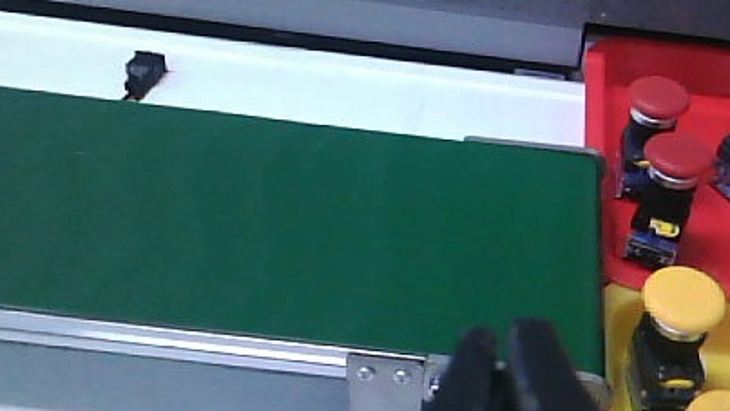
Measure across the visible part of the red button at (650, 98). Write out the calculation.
Real size ≈ 3.6 cm
Edge pixels: (629, 98), (689, 98)
Size in pixels = 689 - 629 = 60 px
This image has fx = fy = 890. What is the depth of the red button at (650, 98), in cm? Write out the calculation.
Depth = focal length × real size / size in pixels = 890 × 3.6 / 60 = 53.4 cm
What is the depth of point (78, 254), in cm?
40.9
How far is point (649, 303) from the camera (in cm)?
40.7
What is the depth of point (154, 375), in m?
0.407
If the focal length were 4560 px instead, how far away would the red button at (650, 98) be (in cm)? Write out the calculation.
Depth = focal length × real size / size in pixels = 4560 × 3.6 / 60 = 273.6 cm
